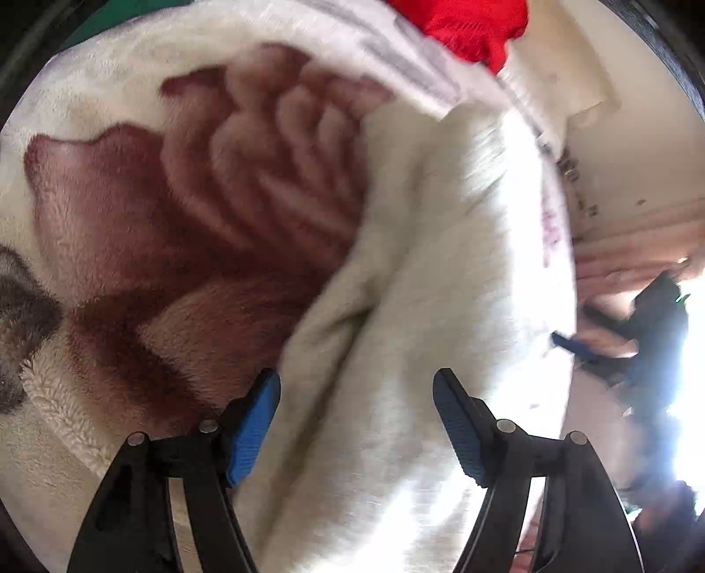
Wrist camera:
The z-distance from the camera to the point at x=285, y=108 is 16.6 cm.
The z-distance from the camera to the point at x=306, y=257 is 16.6 cm.
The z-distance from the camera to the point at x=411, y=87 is 28.9 cm.
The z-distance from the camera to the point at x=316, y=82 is 18.7 cm.
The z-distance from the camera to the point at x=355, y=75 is 22.1 cm.
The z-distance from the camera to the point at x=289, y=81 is 17.1 cm.
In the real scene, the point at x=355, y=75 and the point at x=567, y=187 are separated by 137.7 cm, point to point.
